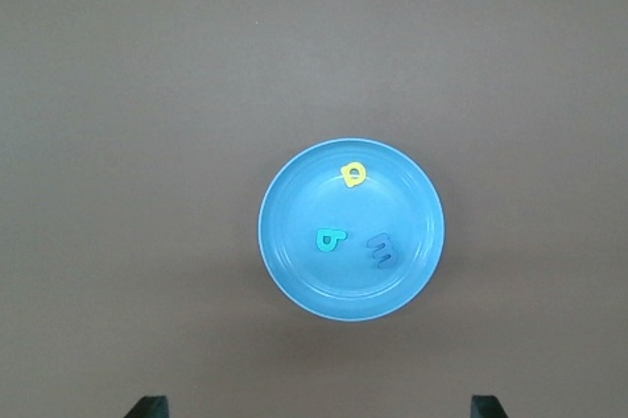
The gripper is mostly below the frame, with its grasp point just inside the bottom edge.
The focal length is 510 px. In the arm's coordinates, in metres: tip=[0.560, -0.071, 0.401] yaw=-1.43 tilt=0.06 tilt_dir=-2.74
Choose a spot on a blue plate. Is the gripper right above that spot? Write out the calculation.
Blue plate: pixel (351, 218)
Going straight down, the gripper lands at: (339, 217)
Error right in the image ~ 0.014 m
Error up in the image ~ -0.001 m
Image right, in the arm's axes = (cos(yaw), sin(yaw)) = (cos(-1.43), sin(-1.43)) = (0.140, -0.990)
Image up, in the arm's axes = (-sin(yaw), cos(yaw)) = (0.990, 0.140)
Move = error right * image right + error up * image up = 0.014 * (0.140, -0.990) + (-0.001) * (0.990, 0.140) = (0.001, -0.014) m
New position = tip + move = (0.560, -0.071) + (0.001, -0.014) = (0.561, -0.085) m
Length of the move = sqrt(0.001**2 + (-0.014)**2) = 0.014 m
Lined up (within 0.02 m)? 0.014 < 0.02, so yes
